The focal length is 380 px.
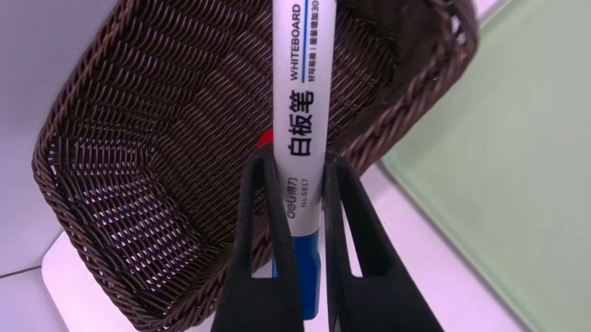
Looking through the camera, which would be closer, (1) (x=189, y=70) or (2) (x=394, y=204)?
(2) (x=394, y=204)

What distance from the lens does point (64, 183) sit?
0.305 m

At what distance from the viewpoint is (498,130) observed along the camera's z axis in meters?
0.265

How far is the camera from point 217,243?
1.132 ft

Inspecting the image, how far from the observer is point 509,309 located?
26.3 cm

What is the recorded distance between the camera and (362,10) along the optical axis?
0.913 feet

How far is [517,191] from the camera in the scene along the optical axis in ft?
0.854

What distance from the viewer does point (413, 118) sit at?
0.193 metres

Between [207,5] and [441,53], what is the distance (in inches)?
7.42

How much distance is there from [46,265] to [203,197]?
28.7 cm

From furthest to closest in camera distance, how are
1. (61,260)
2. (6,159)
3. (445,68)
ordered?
1. (61,260)
2. (6,159)
3. (445,68)

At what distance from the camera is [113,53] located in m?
0.273

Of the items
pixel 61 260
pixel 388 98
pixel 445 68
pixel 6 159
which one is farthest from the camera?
pixel 61 260

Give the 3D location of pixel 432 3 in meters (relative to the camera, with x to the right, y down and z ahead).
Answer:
(0.064, -0.076, 0.185)

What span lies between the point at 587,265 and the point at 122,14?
342mm

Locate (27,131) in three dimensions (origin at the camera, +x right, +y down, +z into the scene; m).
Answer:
(-0.227, -0.029, 0.308)

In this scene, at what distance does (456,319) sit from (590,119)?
15.6 centimetres

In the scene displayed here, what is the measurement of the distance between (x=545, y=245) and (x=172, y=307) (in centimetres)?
25.3

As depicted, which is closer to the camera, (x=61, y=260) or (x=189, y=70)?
(x=189, y=70)

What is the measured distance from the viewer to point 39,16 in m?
0.244

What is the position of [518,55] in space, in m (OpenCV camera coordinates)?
(0.145, -0.072, 0.259)

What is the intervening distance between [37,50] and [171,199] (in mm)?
166

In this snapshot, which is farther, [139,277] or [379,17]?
[139,277]
